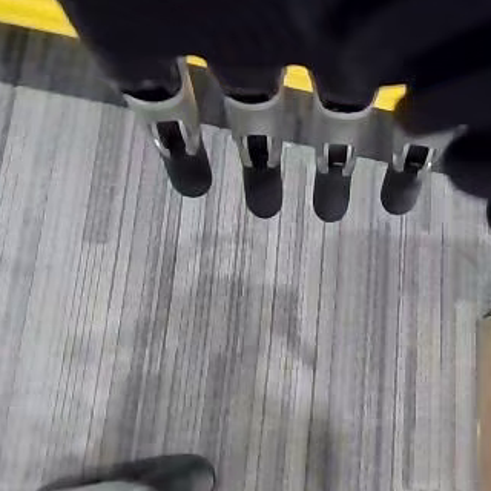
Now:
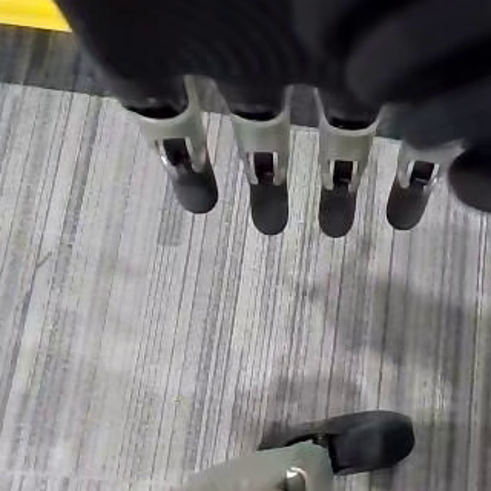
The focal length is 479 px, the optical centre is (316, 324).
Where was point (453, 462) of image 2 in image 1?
[380, 447]
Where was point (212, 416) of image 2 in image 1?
[146, 416]
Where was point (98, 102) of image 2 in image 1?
[12, 91]
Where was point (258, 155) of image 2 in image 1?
moved
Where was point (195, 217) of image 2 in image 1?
[125, 214]
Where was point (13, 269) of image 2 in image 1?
out of view
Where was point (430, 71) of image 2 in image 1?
on the gripper
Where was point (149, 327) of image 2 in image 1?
[76, 327]
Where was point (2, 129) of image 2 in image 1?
out of view
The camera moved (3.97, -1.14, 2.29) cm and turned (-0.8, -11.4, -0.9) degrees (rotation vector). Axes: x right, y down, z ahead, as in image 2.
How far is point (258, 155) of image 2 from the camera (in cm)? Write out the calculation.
In image 1: it moved, so can't triangulate
Estimated depth ≈ 16.6 cm
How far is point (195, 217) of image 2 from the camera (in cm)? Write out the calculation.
In image 1: (125, 214)
Lens distortion: small
Corrected for the turn = (125, 214) rotated by (0.8, 11.4, 0.9) degrees = (230, 211)
Shift in x = 230 - 195 = 35 px
Pixels from centre = 230 - 316 = -86 px
Depth = (focal length * move right - pixels from centre * move ahead) / shift = (479 * 3.97 - (-86) * 2.29) / 35 = (1901.63 - (-196.94)) / 35 = 2098.57 / 35 = 60.0 cm
